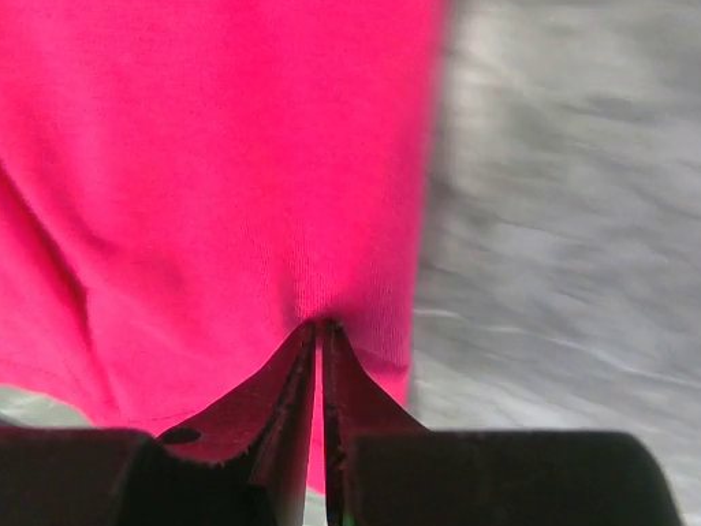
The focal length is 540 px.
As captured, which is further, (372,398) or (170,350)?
(170,350)

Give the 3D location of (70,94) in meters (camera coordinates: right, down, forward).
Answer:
(-0.063, -0.038, 0.119)

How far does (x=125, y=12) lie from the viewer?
102 mm

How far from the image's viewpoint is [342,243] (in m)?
0.128

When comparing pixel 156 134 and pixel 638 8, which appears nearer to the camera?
pixel 638 8

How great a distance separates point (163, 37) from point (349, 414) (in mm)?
80

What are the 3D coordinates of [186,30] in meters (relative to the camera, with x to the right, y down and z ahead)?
(-0.032, -0.045, 0.102)

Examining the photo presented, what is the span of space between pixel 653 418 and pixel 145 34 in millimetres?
153

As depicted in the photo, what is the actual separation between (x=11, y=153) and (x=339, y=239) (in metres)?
0.087

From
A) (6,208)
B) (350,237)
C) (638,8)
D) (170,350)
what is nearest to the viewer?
(638,8)

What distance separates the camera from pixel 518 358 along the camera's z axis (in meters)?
0.139

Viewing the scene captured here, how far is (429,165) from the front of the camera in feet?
0.342

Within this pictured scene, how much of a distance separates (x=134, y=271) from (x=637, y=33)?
0.136m

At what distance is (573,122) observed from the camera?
9.0 centimetres

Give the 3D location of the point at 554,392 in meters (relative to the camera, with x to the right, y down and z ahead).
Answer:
(0.055, 0.035, 0.146)

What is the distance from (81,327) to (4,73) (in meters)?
0.092

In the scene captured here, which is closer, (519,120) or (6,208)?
(519,120)

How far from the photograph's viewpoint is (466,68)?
0.088 meters

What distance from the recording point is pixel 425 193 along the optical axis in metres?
0.109

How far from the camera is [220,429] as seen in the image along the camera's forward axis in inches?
3.03

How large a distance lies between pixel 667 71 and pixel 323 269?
83mm

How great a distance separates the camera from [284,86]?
105mm

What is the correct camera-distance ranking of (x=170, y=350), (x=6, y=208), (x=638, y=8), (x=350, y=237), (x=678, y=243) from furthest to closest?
(x=170, y=350) > (x=6, y=208) > (x=350, y=237) > (x=678, y=243) > (x=638, y=8)
